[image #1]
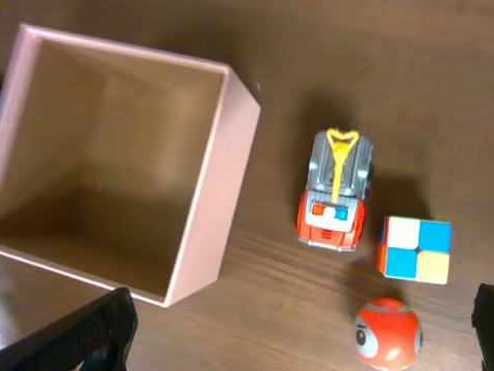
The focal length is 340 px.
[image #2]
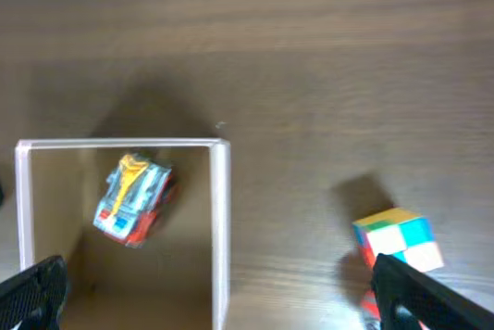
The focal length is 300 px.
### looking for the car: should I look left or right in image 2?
Left.

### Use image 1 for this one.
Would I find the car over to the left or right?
Right.

